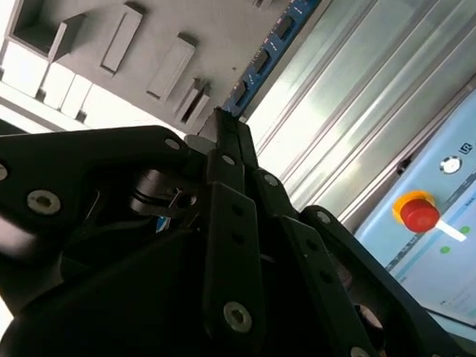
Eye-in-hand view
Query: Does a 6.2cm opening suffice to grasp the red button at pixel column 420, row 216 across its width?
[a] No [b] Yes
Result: b
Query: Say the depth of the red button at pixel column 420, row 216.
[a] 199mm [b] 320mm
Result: b
